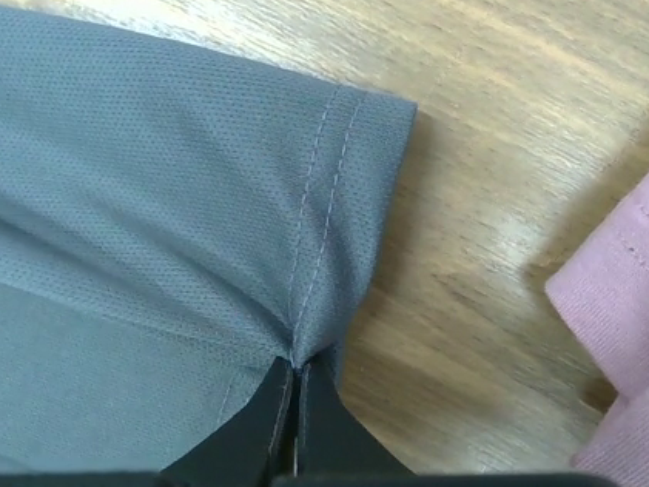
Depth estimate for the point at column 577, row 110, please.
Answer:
14.5 centimeters
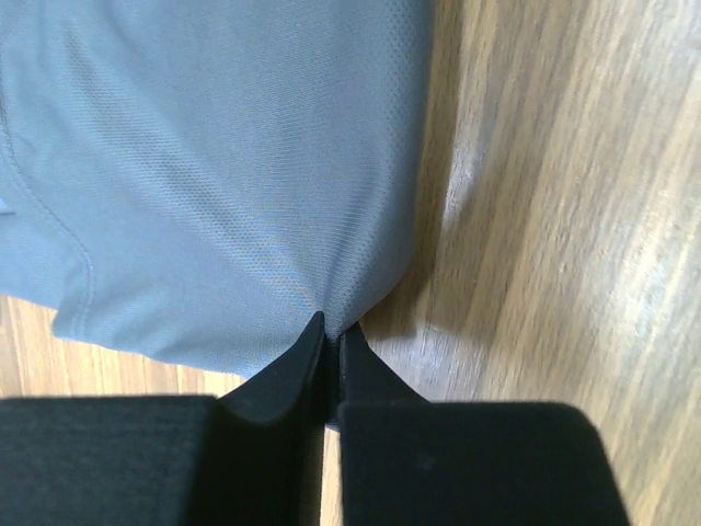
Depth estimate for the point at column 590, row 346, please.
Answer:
13.4 centimeters
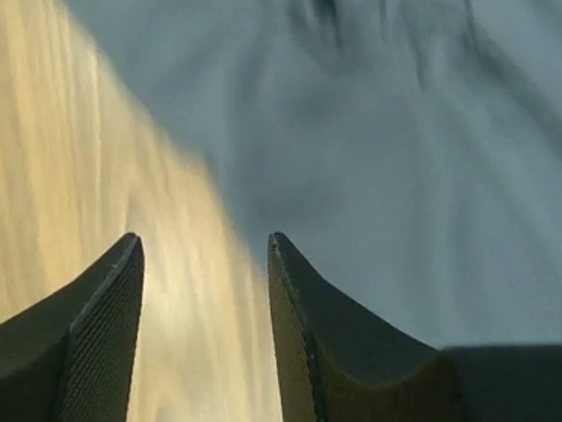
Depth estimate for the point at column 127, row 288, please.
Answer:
12.3 centimeters
